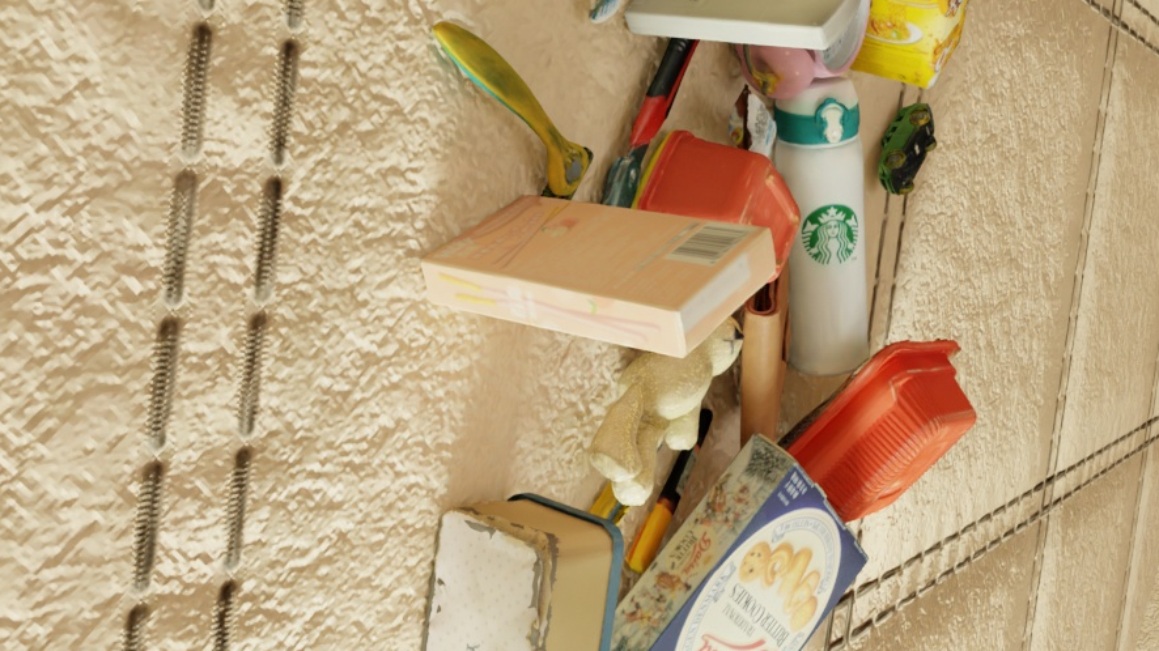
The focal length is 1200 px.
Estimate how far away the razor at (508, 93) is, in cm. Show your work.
Opposite edges: (447, 21), (572, 198)
True size across the view ≈ 11.2 cm
Size in pixels = sqrt((572 - 447)^2 + (198 - 21)^2) = 217 px
Depth = focal length * true size / size in pixels = 1200 * 11.2 / 217 = 61.9 cm
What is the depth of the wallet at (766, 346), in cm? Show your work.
Opposite edges: (771, 281), (768, 438)
True size across the view ≈ 11.1 cm
Size in pixels = sqrt((771 - 768)^2 + (438 - 281)^2) = 157 px
Depth = focal length * true size / size in pixels = 1200 * 11.1 / 157 = 84.8 cm
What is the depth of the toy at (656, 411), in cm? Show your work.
Opposite edges: (729, 317), (634, 505)
True size across the view ≈ 13.0 cm
Size in pixels = sqrt((729 - 634)^2 + (505 - 317)^2) = 211 px
Depth = focal length * true size / size in pixels = 1200 * 13.0 / 211 = 73.9 cm
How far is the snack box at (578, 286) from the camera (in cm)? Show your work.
Opposite edges: (432, 253), (750, 297)
True size across the view ≈ 15.7 cm
Size in pixels = sqrt((750 - 432)^2 + (297 - 253)^2) = 321 px
Depth = focal length * true size / size in pixels = 1200 * 15.7 / 321 = 58.7 cm
